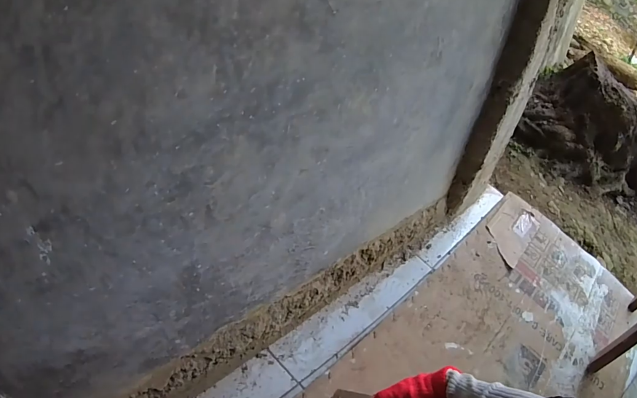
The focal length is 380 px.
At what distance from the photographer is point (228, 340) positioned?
23.08 inches

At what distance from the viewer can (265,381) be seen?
0.610 metres

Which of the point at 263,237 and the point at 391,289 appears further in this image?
the point at 391,289

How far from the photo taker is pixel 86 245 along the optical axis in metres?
0.298

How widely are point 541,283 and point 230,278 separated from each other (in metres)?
0.758

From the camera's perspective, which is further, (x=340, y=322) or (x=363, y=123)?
(x=340, y=322)

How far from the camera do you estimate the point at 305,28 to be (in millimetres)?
327

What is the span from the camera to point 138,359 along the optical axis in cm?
45.8

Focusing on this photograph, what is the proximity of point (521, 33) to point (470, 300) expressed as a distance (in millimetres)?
570

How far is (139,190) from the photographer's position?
311 millimetres

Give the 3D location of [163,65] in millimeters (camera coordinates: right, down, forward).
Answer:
(-116, -102, 256)

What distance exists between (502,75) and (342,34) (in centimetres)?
47.8

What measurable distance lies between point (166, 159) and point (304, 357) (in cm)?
47.9

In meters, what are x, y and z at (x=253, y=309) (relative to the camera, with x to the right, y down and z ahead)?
(-0.108, 0.183, 0.603)

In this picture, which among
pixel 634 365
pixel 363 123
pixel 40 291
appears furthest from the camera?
pixel 634 365

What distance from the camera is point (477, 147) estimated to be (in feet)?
2.645

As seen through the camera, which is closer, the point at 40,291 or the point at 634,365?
the point at 40,291

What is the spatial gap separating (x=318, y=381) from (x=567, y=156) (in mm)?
1236

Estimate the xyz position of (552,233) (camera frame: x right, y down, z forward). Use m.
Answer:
(0.670, 0.091, 0.930)

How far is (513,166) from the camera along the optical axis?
48.15 inches

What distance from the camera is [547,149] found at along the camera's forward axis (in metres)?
1.250

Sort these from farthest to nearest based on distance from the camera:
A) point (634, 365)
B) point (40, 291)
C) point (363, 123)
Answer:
point (634, 365) → point (363, 123) → point (40, 291)

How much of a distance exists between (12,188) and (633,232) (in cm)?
175.4
